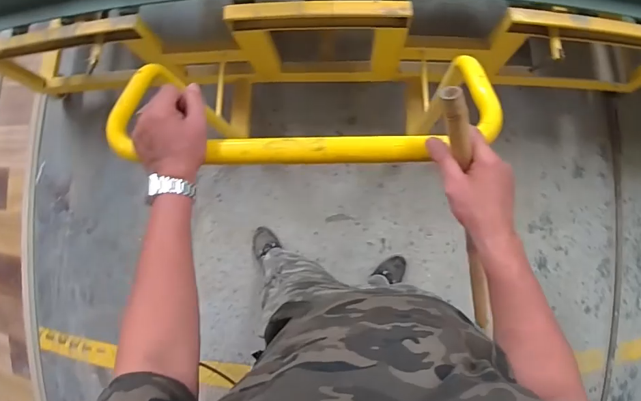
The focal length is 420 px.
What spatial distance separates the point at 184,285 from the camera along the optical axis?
1.461ft

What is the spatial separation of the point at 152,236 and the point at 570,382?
50.7 centimetres

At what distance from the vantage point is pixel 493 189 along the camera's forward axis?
449 mm

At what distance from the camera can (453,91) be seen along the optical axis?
0.431 meters

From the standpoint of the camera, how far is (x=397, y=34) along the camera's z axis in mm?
998

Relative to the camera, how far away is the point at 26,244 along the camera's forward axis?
4.906ft

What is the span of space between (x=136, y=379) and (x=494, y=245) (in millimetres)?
391

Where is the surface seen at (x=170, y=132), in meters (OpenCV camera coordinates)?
(-0.181, -0.079, 0.480)

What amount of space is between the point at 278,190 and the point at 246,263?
0.947 feet

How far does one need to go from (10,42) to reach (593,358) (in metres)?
2.338

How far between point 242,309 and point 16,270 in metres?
1.057

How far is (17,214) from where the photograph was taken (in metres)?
1.499

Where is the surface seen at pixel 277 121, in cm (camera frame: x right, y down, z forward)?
(-15.8, -28.9, 152.5)

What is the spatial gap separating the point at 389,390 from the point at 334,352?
0.195 ft

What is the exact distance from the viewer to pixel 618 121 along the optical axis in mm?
1367

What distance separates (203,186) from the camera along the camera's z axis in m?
1.475

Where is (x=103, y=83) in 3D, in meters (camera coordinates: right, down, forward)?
(-0.894, -0.456, 1.505)

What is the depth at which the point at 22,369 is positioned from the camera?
1.455 meters
